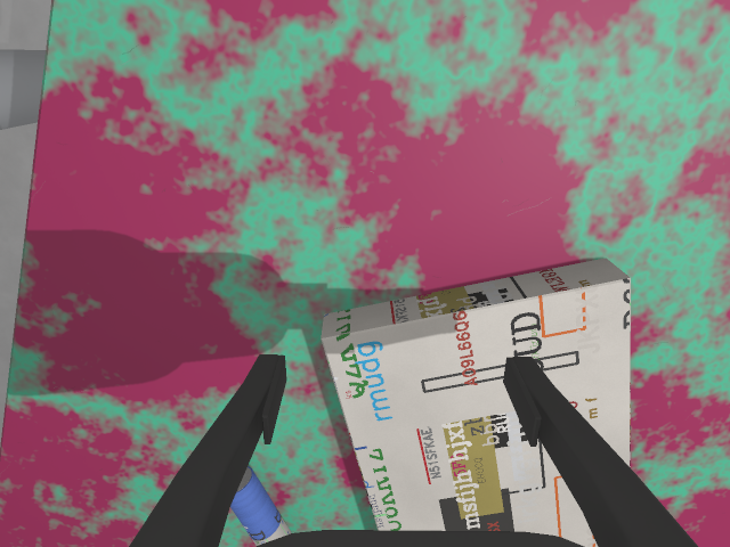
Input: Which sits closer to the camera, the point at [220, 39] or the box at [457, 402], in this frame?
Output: The point at [220, 39], by the look of it.
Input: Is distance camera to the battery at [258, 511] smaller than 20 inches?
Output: Yes.
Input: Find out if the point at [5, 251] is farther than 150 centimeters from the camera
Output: No.
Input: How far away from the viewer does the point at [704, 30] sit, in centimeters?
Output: The point at [704, 30] sits about 20.2 centimeters away.
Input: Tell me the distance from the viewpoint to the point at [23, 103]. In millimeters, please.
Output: 580 millimeters or so.
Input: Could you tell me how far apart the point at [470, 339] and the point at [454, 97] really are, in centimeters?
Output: It's about 10.9 centimeters.
